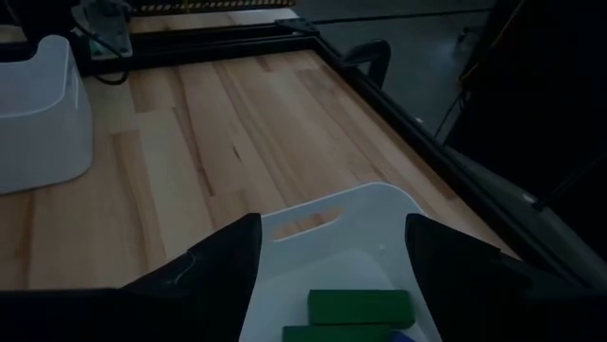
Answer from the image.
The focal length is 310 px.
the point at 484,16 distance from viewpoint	333.0 centimeters
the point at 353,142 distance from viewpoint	37.7 centimeters
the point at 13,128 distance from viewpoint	23.4 centimeters
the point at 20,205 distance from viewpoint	26.6 centimeters
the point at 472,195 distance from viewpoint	32.2 centimeters
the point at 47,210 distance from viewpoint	26.5 centimeters
